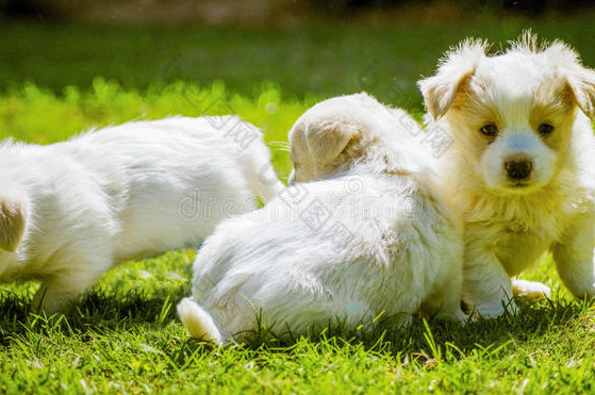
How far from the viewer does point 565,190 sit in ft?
11.3

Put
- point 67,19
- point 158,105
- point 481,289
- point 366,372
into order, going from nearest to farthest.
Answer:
point 366,372, point 481,289, point 158,105, point 67,19

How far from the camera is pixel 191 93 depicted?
320 inches

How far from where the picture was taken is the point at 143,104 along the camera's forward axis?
7.56m

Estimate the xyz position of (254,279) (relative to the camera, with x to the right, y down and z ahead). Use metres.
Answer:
(-0.17, 0.34, 2.90)

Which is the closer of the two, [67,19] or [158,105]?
[158,105]

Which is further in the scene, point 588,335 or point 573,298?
point 573,298

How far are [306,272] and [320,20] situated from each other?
359 inches

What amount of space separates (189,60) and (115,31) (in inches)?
136

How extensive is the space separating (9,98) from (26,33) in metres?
5.37

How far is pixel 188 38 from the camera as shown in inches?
495

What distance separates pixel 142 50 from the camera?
11529 millimetres

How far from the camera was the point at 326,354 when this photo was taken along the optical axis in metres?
2.80

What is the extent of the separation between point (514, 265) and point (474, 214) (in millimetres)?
390

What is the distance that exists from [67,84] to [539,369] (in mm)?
7765

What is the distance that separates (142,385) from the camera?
8.85ft

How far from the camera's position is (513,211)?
343 centimetres

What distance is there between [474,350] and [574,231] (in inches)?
42.3

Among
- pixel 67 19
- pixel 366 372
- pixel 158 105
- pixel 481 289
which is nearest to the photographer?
pixel 366 372

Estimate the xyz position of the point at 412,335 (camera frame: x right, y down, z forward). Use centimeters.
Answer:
(50, 61, 309)

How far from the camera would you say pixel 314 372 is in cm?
268

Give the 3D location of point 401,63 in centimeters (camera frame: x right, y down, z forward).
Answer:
(133, -171, 897)

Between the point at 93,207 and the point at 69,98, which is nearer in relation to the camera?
the point at 93,207
